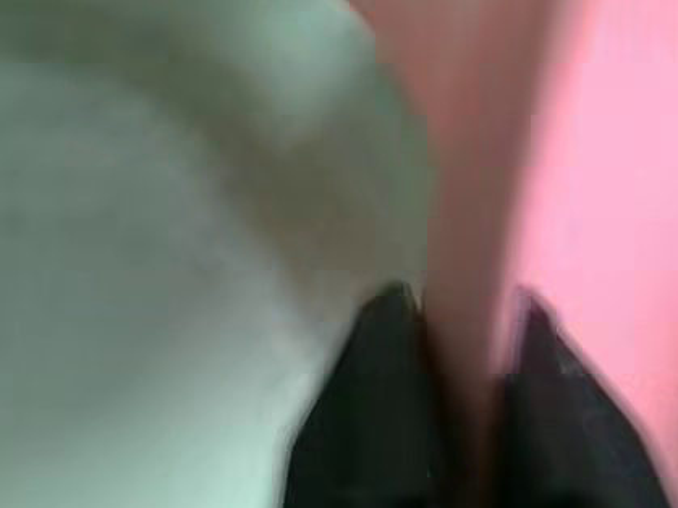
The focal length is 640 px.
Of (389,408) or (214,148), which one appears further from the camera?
(214,148)

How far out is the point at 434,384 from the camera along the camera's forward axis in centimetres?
7.3

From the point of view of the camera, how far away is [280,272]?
0.130 m

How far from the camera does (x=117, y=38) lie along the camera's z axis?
107 mm

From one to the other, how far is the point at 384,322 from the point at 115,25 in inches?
2.80

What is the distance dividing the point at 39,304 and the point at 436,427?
78mm

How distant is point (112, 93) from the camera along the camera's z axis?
111mm

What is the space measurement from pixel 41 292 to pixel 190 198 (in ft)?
0.100

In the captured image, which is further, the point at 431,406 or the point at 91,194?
the point at 91,194

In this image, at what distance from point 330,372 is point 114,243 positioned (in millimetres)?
65

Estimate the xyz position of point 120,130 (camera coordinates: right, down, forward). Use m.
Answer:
(-0.038, -0.022, 0.113)

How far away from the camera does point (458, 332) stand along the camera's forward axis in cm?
7.1

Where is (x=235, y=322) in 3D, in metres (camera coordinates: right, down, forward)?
(-0.020, 0.014, 0.127)

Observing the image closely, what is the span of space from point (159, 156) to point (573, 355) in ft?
0.266

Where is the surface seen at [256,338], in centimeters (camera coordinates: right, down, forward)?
(-1.6, 1.7, 13.0)

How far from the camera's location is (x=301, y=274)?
0.130 meters

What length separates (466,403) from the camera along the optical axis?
0.232 ft

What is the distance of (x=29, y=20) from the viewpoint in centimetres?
10.1

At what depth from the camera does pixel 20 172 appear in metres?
0.108

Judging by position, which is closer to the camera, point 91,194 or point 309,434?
point 309,434
